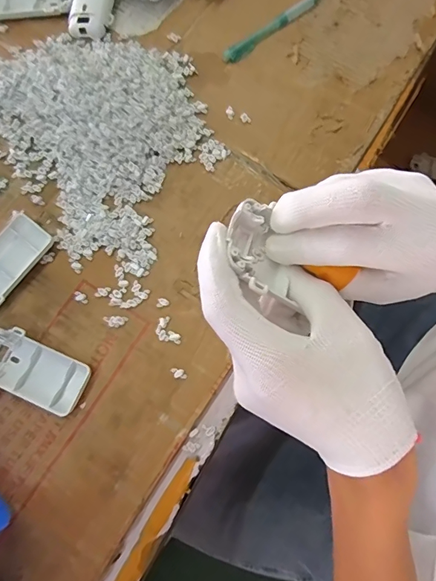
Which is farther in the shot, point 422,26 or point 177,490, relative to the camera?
point 422,26

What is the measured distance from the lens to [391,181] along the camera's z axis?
221 millimetres

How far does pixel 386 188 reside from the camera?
0.202 metres

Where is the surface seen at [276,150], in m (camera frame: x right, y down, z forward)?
(0.059, -0.140, 0.414)

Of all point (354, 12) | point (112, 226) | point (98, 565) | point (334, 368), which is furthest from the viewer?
point (354, 12)

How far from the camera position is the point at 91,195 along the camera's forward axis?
0.410 m

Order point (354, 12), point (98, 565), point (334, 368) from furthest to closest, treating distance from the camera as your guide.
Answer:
point (354, 12) → point (98, 565) → point (334, 368)

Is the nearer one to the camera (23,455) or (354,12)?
(23,455)

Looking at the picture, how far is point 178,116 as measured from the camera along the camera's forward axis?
41.4 cm

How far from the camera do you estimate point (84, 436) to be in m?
0.368

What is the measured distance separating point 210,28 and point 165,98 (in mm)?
113

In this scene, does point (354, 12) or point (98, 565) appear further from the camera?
point (354, 12)

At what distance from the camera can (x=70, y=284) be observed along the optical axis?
398 mm

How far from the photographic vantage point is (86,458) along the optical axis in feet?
1.194

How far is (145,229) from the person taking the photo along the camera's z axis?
403 millimetres

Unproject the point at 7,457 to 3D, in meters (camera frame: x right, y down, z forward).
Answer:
(-0.174, 0.138, 0.366)

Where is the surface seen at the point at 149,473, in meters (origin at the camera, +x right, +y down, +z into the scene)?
(-0.057, 0.152, 0.362)

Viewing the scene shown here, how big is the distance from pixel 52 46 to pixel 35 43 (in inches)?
0.74

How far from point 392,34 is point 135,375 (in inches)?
17.44

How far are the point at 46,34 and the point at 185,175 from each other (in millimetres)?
234

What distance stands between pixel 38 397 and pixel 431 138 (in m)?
0.836

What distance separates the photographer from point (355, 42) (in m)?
0.441

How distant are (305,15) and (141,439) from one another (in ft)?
1.513
